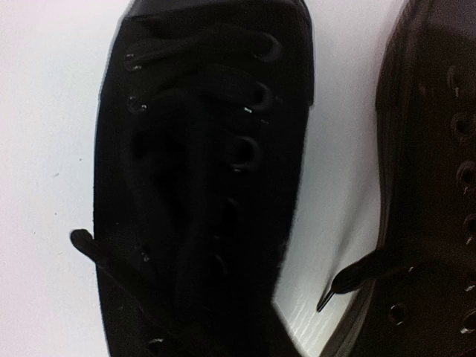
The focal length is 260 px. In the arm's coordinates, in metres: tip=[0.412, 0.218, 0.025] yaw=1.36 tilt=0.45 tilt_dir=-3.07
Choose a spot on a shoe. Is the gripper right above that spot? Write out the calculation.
Shoe: at (412, 309)
Spot straight below the gripper: (244, 281)
Offset right in the picture ≈ 0.063 m
Offset up in the picture ≈ 0.006 m (measured parallel to the ground, though from here the point appears below the landing spot)
Picture right, in the arm's axes = (cos(yaw), sin(yaw)) = (cos(1.36), sin(1.36)) = (0.209, 0.978)
Picture up, in the arm's axes = (-sin(yaw), cos(yaw)) = (-0.978, 0.209)
Move = offset right · picture right + offset up · picture up = 0.063 · (0.209, 0.978) + 0.006 · (-0.978, 0.209) = (0.007, 0.063) m
Goal = tip + move = (0.412, 0.218) + (0.007, 0.063) = (0.419, 0.281) m
Length of the move = √(0.007² + 0.063²) = 0.063 m
Lined up (within 0.02 m)? 0.063 ≥ 0.02, so no
